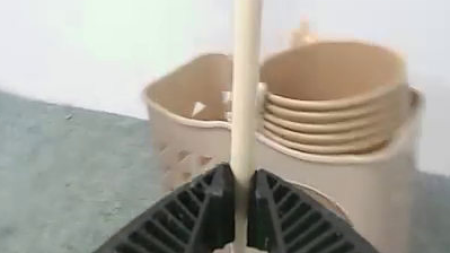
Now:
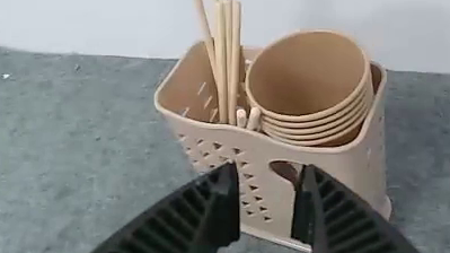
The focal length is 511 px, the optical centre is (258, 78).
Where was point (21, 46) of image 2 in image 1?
[18, 91]
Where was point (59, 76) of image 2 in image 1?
[46, 122]
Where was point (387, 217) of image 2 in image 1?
out of view
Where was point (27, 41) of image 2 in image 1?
[26, 86]
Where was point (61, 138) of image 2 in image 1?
[25, 179]
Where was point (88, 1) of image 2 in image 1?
[101, 49]
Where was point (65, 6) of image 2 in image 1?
[77, 51]
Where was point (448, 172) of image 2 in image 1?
out of view
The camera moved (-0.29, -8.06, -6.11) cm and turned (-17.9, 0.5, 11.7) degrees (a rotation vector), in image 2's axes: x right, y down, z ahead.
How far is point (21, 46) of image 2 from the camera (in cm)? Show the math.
Match in image 1: (18, 91)
Lens distortion: small
Corrected for the turn = (18, 91) rotated by (17.9, -0.5, -11.7) degrees = (-3, -20)
Parallax in y = -20 - 46 = -66 px
Pixels from centre = -20 - 78 = -98 px
Depth = (focal length * move down - pixels from centre * move ahead) / parallax = (511 * (-8.06) - (-98) * (-6.11)) / (-66) = (-4118.66 - 598.78) / (-66) = -4717.44 / (-66) = 71.5 cm
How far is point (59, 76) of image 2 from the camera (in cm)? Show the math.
Match in image 1: (46, 122)
Lens distortion: small
Corrected for the turn = (46, 122) rotated by (17.9, -0.5, -11.7) degrees = (36, 5)
Parallax in y = 5 - 76 = -71 px
Pixels from centre = 5 - 78 = -73 px
Depth = (focal length * move down - pixels from centre * move ahead) / parallax = (511 * (-8.06) - (-73) * (-6.11)) / (-71) = (-4118.66 - 446.03) / (-71) = -4564.69 / (-71) = 64.3 cm
